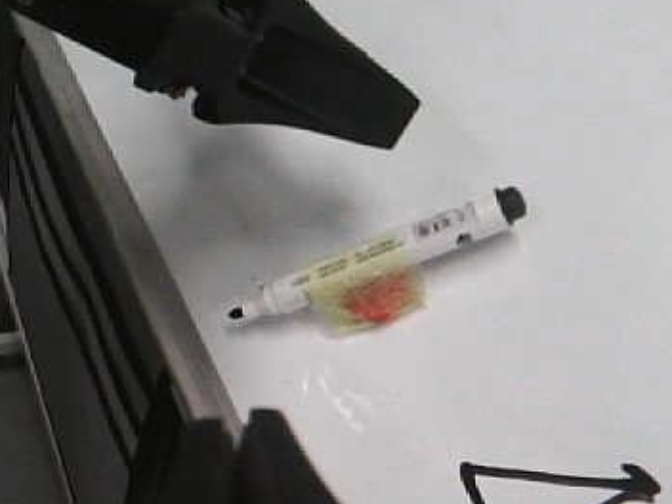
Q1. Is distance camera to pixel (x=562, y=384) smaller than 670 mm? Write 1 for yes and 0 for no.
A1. 1

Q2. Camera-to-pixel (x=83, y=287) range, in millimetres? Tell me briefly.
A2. Roughly 688 mm.

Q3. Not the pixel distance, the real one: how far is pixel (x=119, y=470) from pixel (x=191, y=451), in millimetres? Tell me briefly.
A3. The distance is about 590 mm.

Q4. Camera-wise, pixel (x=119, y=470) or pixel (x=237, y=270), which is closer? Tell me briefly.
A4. Pixel (x=237, y=270).

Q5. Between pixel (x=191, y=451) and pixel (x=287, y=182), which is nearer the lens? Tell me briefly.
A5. Pixel (x=191, y=451).

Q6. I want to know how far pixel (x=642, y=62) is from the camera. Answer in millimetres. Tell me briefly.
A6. 392 mm from the camera.

